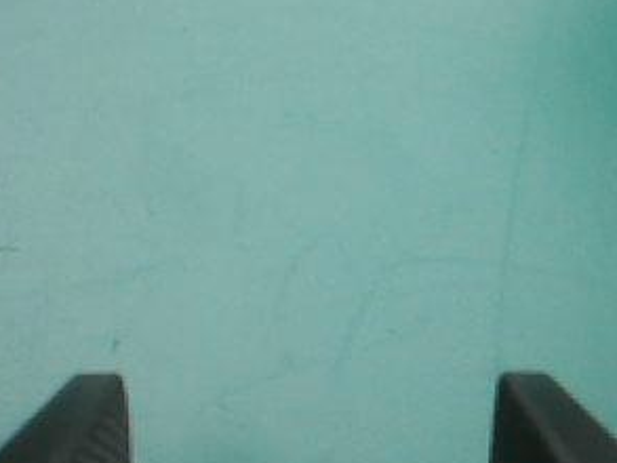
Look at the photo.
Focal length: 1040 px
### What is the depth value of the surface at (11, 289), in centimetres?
16.7 centimetres

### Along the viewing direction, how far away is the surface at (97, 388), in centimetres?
11.1 centimetres

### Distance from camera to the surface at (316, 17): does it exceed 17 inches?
no

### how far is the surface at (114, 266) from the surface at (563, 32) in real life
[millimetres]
106 millimetres

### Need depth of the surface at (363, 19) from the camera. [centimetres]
20.2 centimetres

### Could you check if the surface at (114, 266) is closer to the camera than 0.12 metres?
no

